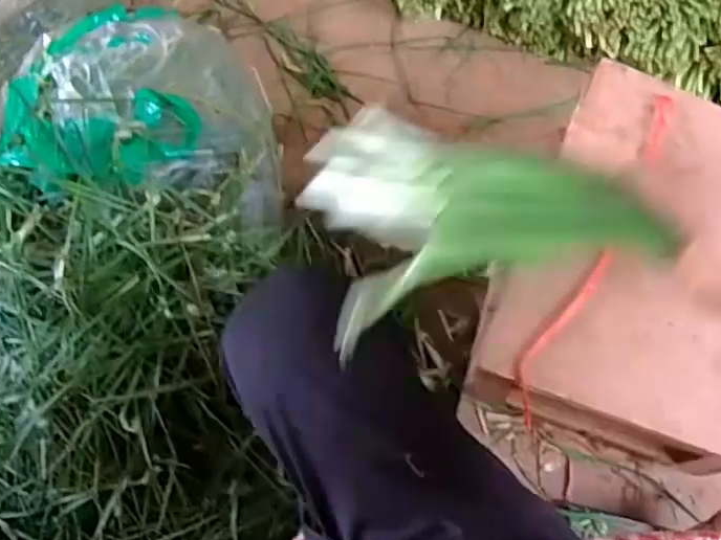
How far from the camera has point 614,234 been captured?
0.907 feet

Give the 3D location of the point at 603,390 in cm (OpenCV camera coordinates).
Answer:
(20.5, 10.2, 51.6)

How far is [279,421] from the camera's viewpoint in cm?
40.4

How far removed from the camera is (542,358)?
524 mm

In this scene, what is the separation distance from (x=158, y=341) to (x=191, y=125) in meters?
0.247

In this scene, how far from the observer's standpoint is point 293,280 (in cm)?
39.8

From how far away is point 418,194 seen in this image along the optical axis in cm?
32.7

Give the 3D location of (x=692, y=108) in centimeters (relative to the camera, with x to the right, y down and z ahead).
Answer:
(32.8, -17.9, 59.6)

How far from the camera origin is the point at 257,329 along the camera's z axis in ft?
1.327

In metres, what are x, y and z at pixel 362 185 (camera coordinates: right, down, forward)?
(0.000, -0.044, 0.345)

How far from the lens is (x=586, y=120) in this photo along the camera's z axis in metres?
0.605

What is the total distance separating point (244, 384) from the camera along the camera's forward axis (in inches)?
16.20

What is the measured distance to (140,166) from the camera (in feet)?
2.192
